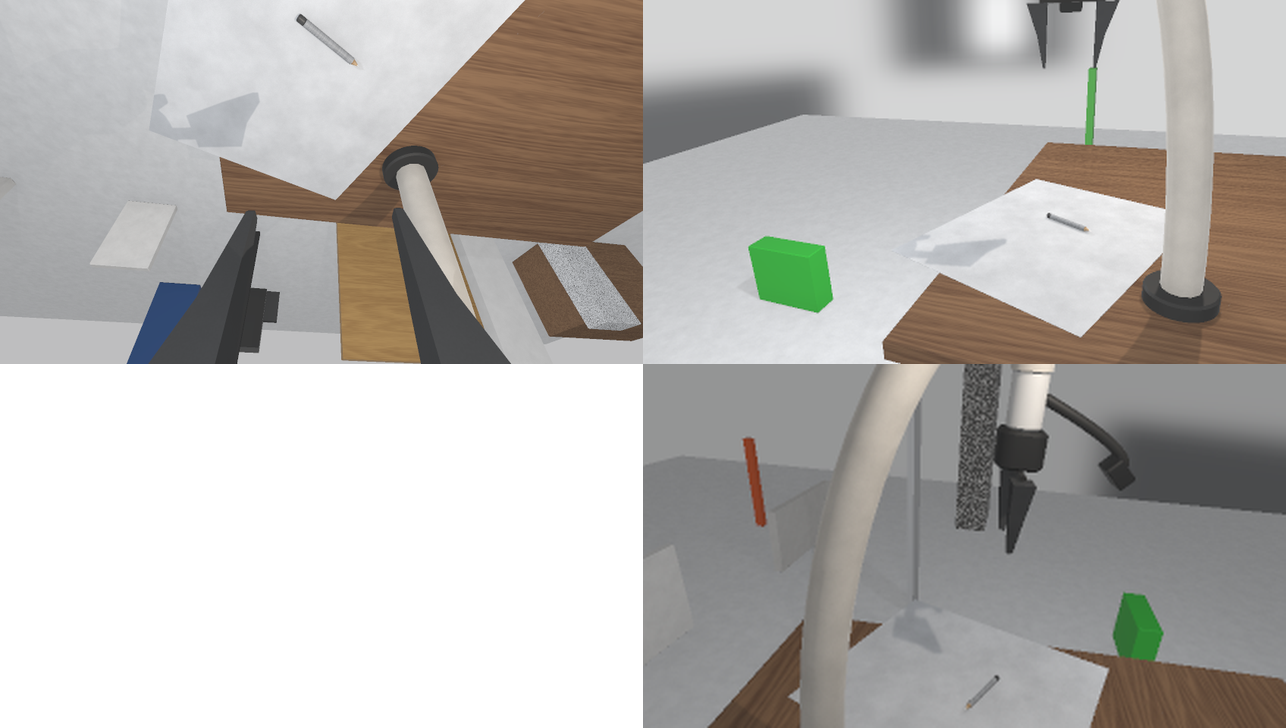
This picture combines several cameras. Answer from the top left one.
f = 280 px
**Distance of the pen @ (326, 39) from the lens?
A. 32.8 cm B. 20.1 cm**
A. 32.8 cm

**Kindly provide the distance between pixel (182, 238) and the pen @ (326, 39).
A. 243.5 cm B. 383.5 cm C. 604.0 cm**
A. 243.5 cm

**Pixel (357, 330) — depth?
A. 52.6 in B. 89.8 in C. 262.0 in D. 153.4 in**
A. 52.6 in

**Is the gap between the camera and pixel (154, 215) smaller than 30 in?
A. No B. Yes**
A. No

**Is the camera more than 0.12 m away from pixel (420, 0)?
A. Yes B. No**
A. Yes

